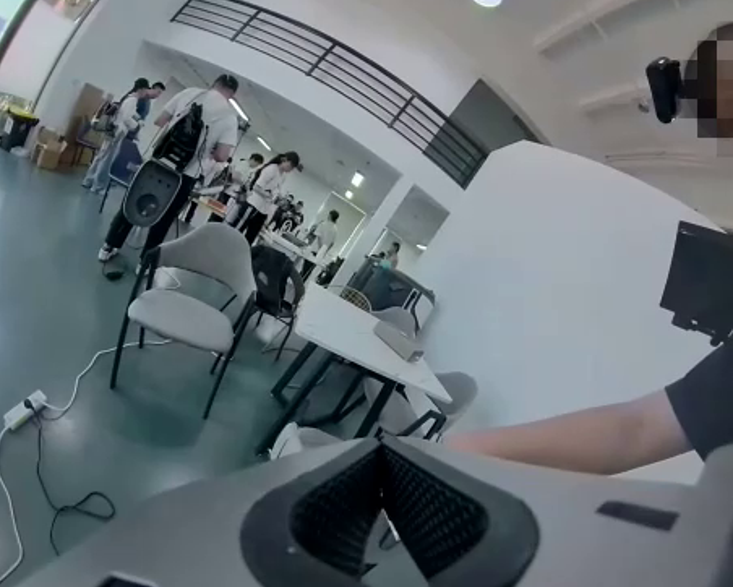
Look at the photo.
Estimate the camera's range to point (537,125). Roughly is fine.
3.3 meters
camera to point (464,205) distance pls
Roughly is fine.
3.4 meters
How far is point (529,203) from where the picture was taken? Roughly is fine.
2.1 meters
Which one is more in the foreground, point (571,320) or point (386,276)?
Point (571,320)
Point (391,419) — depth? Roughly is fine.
1.1 meters
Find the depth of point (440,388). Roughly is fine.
1.0 meters
